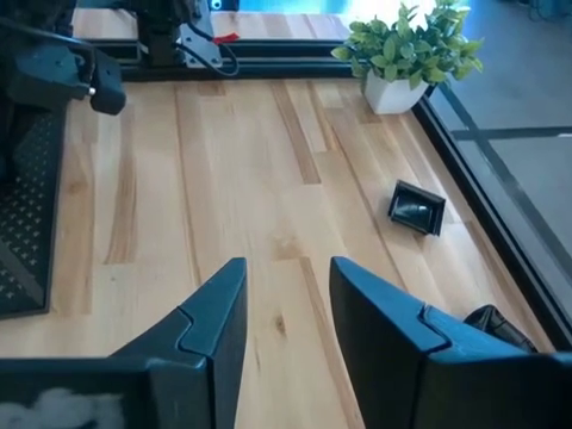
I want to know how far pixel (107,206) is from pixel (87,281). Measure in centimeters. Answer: 8.8 cm.
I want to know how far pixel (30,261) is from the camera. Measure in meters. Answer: 0.352 m.
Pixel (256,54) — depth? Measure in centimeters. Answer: 58.9 cm.
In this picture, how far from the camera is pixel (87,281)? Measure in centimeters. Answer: 35.6 cm.
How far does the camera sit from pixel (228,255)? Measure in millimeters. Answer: 401 mm.
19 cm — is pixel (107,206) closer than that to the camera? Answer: No.
